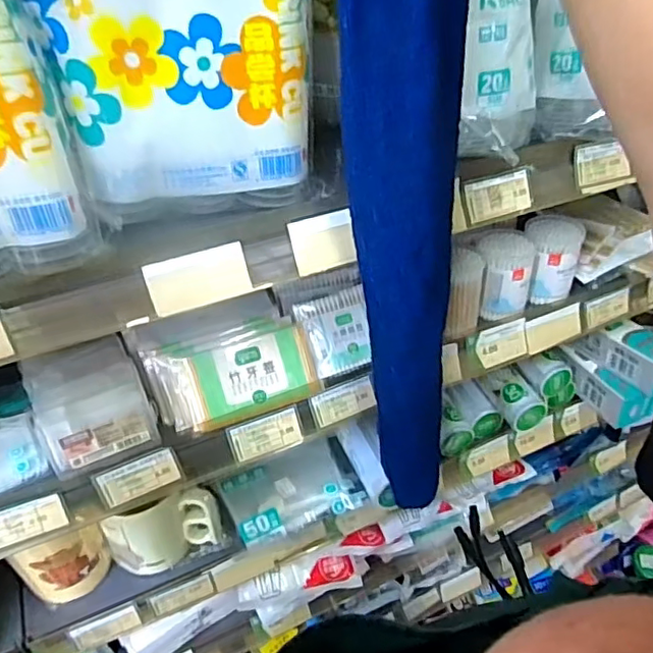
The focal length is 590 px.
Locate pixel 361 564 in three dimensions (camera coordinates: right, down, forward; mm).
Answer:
(42, 284, 693)

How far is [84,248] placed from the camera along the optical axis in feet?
1.280

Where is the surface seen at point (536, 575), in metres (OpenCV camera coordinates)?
(0.377, 0.447, 1.018)

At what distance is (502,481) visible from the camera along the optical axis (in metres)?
0.725

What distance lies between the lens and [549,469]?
2.561ft

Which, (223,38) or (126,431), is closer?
(223,38)

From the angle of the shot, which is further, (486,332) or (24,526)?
(486,332)

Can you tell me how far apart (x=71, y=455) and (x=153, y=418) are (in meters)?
0.064

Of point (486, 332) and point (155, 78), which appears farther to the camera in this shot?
point (486, 332)

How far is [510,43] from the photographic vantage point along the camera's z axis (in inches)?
15.66

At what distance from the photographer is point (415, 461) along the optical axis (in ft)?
1.767

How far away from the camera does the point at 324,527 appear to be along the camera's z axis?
0.629 meters

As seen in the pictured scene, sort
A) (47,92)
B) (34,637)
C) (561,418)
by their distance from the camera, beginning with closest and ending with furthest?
1. (47,92)
2. (34,637)
3. (561,418)

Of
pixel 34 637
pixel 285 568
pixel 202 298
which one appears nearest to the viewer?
pixel 202 298

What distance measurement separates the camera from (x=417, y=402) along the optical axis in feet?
1.615

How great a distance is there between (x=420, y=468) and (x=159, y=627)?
1.154ft

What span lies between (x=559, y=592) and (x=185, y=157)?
1.082 ft

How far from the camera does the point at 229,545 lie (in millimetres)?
607

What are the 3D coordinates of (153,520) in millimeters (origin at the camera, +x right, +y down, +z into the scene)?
(-160, 182, 562)

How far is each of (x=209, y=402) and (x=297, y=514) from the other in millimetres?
179

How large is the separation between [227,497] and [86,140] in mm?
404

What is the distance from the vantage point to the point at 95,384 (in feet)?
1.623

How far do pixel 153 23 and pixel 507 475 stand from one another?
0.639 m
